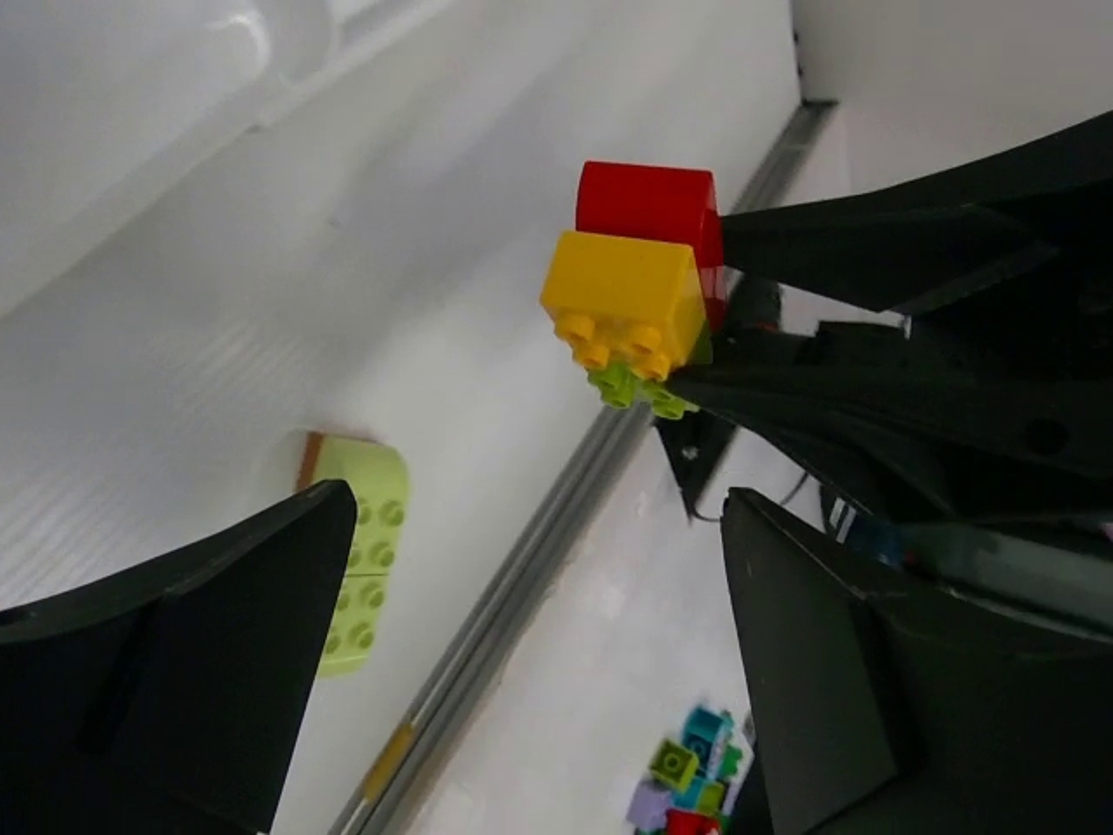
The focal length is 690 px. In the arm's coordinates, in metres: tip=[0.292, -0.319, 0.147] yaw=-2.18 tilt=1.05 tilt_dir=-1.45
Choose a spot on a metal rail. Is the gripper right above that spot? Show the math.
Metal rail: pixel (505, 601)
Spot straight below the gripper: (225, 408)
Error right in the image: about 0.144 m
Error up in the image: about -0.138 m
Image right, in the arm's axes = (cos(yaw), sin(yaw)) = (cos(-2.18), sin(-2.18)) = (-0.572, -0.820)
Image up, in the arm's axes = (-sin(yaw), cos(yaw)) = (0.820, -0.572)
Move = error right * image right + error up * image up = 0.144 * (-0.572, -0.820) + (-0.138) * (0.820, -0.572) = (-0.196, -0.039) m
New position = tip + move = (0.292, -0.319) + (-0.196, -0.039) = (0.096, -0.358) m
Distance to move = sqrt((-0.196)^2 + (-0.039)^2) = 0.200 m
Lined up (within 0.02 m)? 0.200 >= 0.02, so no
